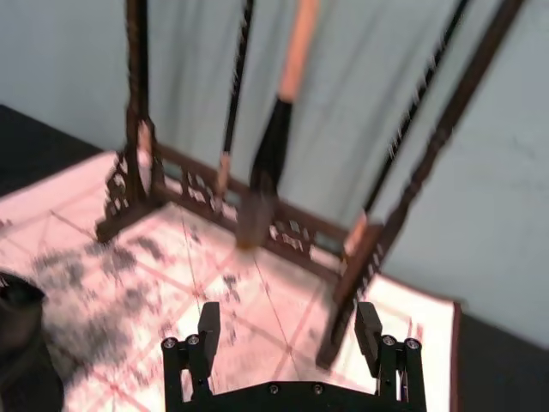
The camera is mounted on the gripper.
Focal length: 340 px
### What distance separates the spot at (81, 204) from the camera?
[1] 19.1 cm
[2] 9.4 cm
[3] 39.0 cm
[3]

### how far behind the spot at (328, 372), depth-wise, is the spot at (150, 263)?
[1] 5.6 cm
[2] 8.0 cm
[1]

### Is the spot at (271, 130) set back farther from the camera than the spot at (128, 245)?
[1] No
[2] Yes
[1]

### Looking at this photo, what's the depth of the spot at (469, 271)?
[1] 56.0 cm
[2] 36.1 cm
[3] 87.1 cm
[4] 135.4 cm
[2]

